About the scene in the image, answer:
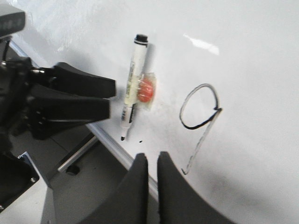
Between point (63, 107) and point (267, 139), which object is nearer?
point (267, 139)

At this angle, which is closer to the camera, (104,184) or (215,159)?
(215,159)

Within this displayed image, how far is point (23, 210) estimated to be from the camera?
0.431 metres

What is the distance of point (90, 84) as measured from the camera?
0.269 metres

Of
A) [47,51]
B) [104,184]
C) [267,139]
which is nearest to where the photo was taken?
[267,139]

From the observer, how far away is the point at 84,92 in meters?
0.264

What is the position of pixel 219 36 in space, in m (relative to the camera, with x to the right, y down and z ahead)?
(0.063, -0.065, 0.212)

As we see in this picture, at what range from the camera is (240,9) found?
195mm

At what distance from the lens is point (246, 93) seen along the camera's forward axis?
0.202 m

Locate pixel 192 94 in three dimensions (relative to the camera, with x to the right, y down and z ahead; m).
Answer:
(0.044, -0.013, 0.241)

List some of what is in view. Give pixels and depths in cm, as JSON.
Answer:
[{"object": "dull grey floor", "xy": [94, 179], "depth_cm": 134.1}]

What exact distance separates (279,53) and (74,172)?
1.387 meters

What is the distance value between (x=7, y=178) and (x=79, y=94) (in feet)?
0.887

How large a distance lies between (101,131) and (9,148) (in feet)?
0.579

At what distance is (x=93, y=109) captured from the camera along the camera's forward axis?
0.230 meters

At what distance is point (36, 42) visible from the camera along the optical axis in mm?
506

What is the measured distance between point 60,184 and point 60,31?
3.909 feet

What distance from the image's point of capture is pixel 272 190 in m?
0.199
